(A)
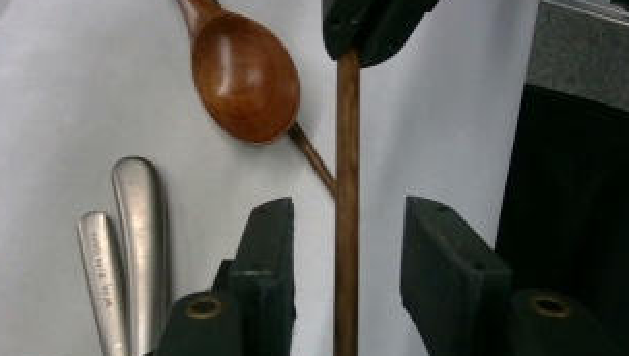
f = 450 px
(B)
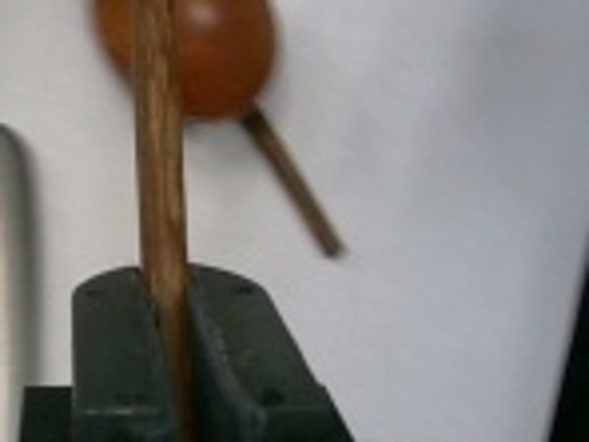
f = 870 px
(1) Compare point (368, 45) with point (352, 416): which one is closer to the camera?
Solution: Point (352, 416)
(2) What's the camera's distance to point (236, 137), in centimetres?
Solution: Around 22.7 centimetres
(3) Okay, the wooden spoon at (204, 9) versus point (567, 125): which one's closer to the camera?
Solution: The wooden spoon at (204, 9)
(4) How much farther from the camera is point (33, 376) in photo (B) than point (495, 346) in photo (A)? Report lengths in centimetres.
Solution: 11.4 centimetres
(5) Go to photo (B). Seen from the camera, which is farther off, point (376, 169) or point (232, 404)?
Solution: Point (376, 169)
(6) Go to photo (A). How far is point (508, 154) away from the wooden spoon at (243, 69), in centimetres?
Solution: Around 12.1 centimetres
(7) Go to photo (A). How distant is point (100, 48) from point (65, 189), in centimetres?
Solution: Around 6.8 centimetres
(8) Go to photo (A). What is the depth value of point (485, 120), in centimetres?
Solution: Around 20.6 centimetres
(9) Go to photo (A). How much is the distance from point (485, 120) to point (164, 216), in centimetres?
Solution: Around 14.6 centimetres
